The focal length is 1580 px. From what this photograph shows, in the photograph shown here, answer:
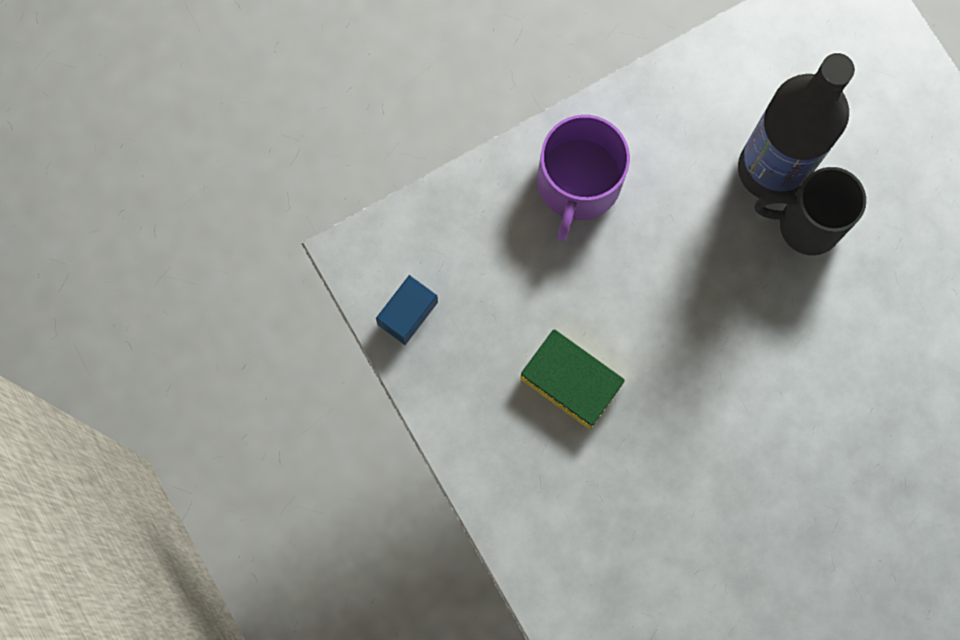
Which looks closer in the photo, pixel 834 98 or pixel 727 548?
pixel 834 98

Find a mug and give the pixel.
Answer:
[824, 205]

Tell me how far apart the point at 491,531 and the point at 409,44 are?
3.510 feet

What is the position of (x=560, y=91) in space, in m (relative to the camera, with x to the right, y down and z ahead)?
(0.125, -0.355, 2.453)

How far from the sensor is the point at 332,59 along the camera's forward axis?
2.459 meters

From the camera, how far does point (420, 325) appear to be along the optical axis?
1.662m

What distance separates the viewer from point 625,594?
161.1cm

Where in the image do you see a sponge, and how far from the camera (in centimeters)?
(571, 378), 162.2 centimeters

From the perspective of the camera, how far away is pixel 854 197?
5.319ft

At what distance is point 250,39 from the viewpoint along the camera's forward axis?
8.083 ft

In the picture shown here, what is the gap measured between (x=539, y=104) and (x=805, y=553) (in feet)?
3.396

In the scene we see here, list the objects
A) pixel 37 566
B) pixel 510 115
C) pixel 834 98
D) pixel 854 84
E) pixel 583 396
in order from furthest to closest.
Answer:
pixel 510 115, pixel 854 84, pixel 583 396, pixel 834 98, pixel 37 566

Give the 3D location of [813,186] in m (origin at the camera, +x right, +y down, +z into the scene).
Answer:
(0.350, -0.140, 1.655)

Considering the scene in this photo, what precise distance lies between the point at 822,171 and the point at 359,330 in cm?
50.5

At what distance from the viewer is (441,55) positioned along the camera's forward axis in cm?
246.2

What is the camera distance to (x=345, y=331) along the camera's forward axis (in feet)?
7.787

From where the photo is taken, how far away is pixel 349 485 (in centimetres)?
232.8

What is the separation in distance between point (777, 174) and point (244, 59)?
111.3 centimetres

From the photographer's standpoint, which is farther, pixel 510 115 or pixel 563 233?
pixel 510 115
